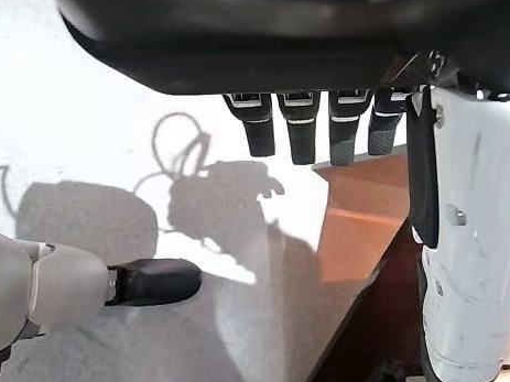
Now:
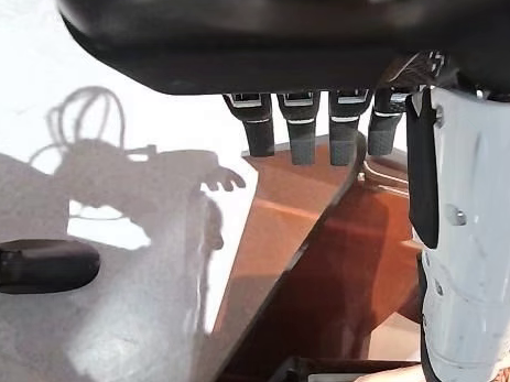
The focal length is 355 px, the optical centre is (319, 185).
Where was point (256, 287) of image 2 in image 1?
[336, 293]
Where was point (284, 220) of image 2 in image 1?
[357, 227]
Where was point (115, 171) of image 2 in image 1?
[206, 194]
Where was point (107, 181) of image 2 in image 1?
[201, 203]
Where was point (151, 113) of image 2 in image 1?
[231, 140]
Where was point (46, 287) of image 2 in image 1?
[162, 299]
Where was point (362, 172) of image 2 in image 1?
hidden
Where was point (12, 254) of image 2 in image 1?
[135, 272]
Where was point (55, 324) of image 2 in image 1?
[169, 331]
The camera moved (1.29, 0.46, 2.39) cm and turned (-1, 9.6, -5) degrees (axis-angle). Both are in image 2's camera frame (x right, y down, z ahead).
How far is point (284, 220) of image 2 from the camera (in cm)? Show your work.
Same point in image 1: (357, 227)
Lens distortion: small
Without the rotation = (357, 227) rotated by (1, -9.6, 5) degrees = (294, 221)
Shift in x = 294 - 284 = 10 px
Pixels from centre = 294 - 319 = -25 px
Depth = (focal length · move right - pixels from centre · move ahead) / shift = (355 · 1.29 - (-25) · 2.39) / 10 = (457.95 - (-59.75)) / 10 = 517.7 / 10 = 51.8 cm
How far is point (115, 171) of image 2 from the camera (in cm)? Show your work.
Same point in image 1: (206, 194)
Lens distortion: small
Without the rotation = (206, 194) rotated by (1, -9.6, 5) degrees = (136, 175)
Shift in x = 136 - 115 = 21 px
Pixels from centre = 136 - 319 = -183 px
Depth = (focal length · move right - pixels from centre · move ahead) / shift = (355 · 1.29 - (-183) · 2.39) / 21 = (457.95 - (-437.37)) / 21 = 895.32 / 21 = 42.6 cm
